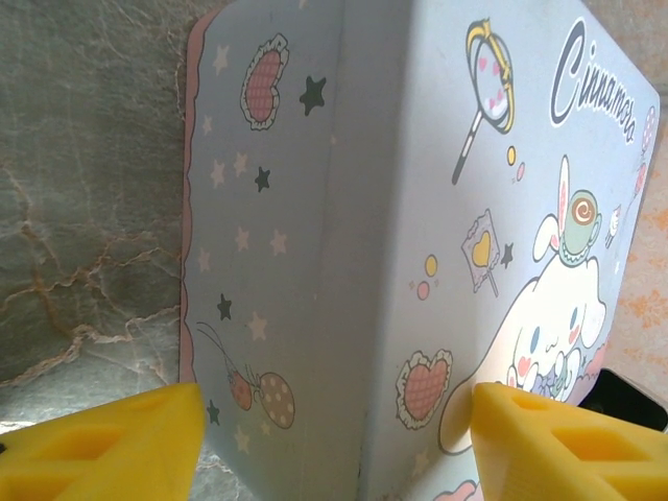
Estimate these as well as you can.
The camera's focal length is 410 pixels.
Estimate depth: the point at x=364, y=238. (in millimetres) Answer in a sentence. The camera is separated from the point at x=364, y=238 by 63 millimetres.
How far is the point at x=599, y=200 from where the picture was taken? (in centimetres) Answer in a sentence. The range from the camera to the point at x=599, y=200 is 13.0 centimetres.
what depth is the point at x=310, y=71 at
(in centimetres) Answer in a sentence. Along the camera's viewing axis, the point at x=310, y=71 is 6.9 centimetres out.
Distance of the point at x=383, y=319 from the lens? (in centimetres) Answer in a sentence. The range from the camera to the point at x=383, y=319 is 6.2 centimetres.
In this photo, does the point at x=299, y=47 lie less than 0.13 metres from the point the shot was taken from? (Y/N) Y
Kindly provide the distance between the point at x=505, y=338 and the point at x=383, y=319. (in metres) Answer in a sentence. The vector from the point at x=505, y=338 to the point at x=383, y=319 has a length of 0.051 metres.
